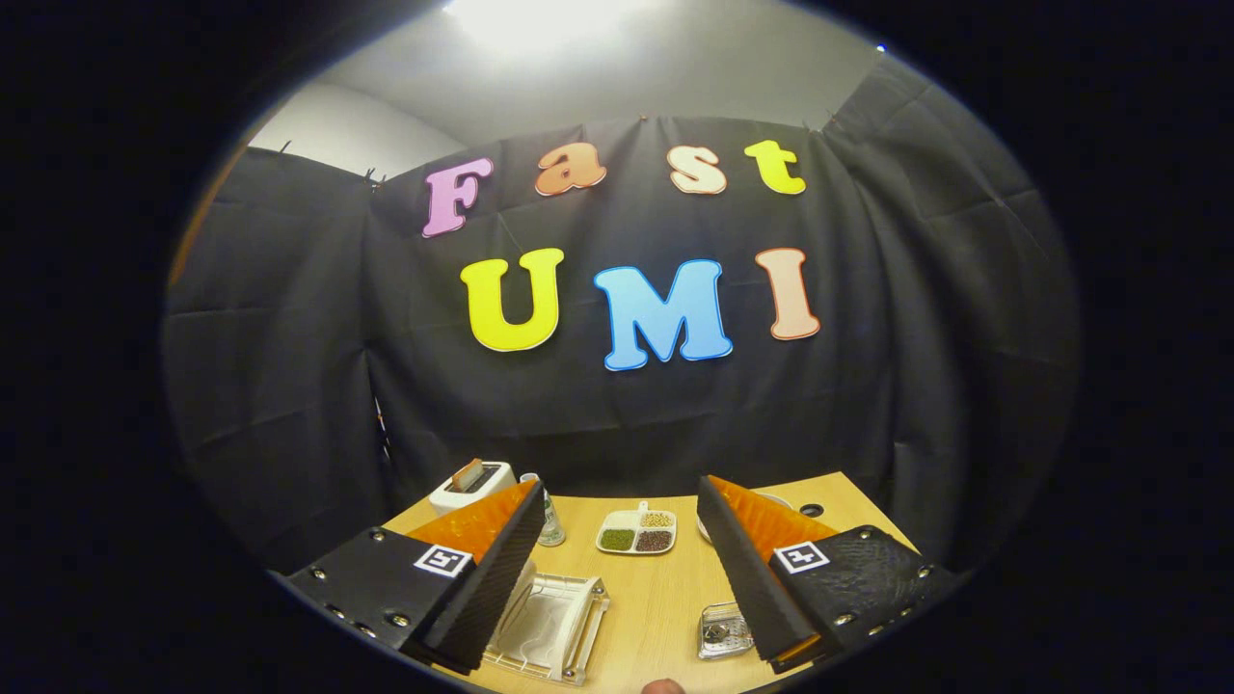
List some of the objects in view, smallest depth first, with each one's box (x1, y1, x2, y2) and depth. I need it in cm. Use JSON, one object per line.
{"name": "clear glass bottle", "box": [520, 473, 566, 547], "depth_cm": 51.4}
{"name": "bread slice", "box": [451, 458, 484, 492], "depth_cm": 52.3}
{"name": "white divided dish", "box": [595, 500, 677, 555], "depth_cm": 59.6}
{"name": "pink letter F", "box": [422, 158, 494, 237], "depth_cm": 74.8}
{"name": "yellow letter U", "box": [460, 248, 564, 352], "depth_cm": 78.0}
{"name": "blue letter M", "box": [594, 259, 733, 371], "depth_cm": 80.1}

